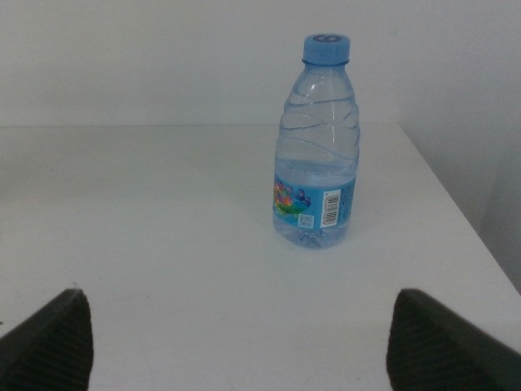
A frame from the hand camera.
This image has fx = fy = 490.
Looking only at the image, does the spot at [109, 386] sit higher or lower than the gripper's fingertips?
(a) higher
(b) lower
b
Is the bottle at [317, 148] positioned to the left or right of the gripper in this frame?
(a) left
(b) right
b
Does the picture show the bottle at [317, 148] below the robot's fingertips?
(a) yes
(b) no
b
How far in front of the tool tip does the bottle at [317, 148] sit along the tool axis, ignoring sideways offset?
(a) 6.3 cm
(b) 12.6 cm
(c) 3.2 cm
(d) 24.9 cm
d
